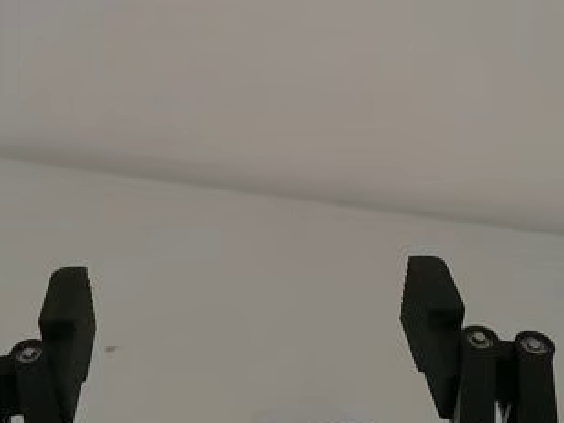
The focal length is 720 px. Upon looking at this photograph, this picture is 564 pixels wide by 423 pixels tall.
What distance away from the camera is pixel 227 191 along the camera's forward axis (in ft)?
1.63

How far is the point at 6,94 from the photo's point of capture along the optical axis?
0.50 m

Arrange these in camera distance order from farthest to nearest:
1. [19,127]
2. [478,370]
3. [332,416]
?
[19,127]
[332,416]
[478,370]

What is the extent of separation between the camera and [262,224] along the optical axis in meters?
0.46

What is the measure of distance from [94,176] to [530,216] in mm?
295

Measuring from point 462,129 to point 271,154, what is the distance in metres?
0.12

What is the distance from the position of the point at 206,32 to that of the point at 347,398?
23.1 cm

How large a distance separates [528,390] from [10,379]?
103mm

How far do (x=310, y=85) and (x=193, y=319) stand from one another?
168mm

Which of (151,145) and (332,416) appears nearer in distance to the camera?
(332,416)

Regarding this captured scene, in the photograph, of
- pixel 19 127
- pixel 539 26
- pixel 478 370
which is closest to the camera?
pixel 478 370

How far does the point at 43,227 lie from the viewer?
0.45 m

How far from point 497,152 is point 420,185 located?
0.173ft

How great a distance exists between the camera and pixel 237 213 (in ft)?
1.54

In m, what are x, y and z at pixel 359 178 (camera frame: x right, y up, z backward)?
(0.051, 0.022, -0.489)

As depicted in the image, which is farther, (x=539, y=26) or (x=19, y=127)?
(x=19, y=127)

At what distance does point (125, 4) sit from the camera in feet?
1.42

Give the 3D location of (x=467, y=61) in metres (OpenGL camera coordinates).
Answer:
(0.109, 0.089, -0.437)

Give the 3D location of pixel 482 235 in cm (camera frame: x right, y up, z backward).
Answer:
(12.1, -1.4, -45.3)

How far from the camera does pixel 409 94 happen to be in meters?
0.45

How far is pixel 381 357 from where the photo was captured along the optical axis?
36.3 centimetres

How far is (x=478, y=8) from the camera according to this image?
16.50 inches
